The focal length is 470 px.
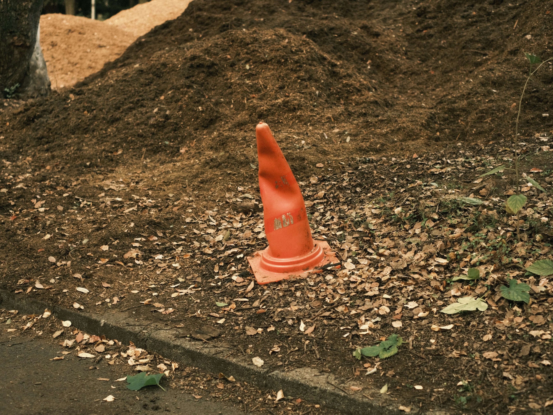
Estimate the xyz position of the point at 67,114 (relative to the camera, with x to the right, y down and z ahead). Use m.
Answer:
(-3.55, -1.58, 8.02)

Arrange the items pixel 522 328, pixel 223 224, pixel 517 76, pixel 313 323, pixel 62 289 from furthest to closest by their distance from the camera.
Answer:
pixel 517 76 > pixel 223 224 > pixel 62 289 > pixel 313 323 > pixel 522 328

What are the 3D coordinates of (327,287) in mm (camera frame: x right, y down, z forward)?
(368, 580, 3412)

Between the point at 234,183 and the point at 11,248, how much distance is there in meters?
2.44

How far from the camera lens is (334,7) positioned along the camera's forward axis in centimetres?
1088

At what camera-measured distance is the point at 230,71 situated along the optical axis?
8.01m

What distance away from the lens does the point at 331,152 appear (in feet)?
20.0

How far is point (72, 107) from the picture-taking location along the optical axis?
8126 millimetres

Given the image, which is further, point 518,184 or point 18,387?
point 518,184

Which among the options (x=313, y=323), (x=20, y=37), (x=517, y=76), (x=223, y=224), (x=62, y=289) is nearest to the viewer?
(x=313, y=323)

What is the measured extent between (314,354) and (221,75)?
6.14 m

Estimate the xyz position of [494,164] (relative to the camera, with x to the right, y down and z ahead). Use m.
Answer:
(2.13, -0.42, 4.58)

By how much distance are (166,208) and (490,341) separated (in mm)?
3697

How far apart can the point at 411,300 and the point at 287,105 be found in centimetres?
468

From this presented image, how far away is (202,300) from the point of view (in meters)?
3.61

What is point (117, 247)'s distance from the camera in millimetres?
4494

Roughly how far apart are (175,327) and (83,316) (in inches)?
30.7

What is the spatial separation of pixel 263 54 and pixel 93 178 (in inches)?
140

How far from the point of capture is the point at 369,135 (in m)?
6.46

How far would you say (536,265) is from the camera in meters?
2.92

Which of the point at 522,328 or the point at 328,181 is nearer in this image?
the point at 522,328

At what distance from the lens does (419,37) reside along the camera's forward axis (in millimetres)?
10005

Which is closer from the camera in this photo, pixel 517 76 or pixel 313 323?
pixel 313 323
